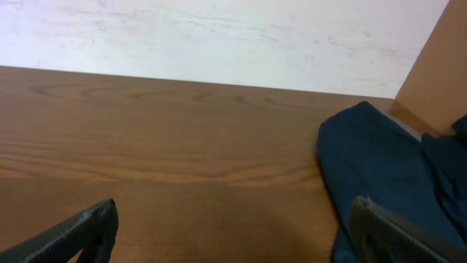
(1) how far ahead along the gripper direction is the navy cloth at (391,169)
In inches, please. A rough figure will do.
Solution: 8
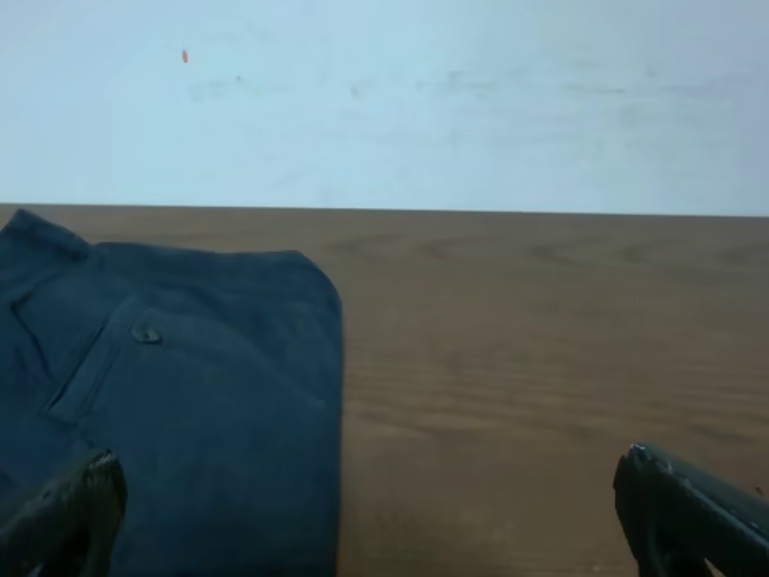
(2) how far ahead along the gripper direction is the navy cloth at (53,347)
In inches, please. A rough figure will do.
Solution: 5
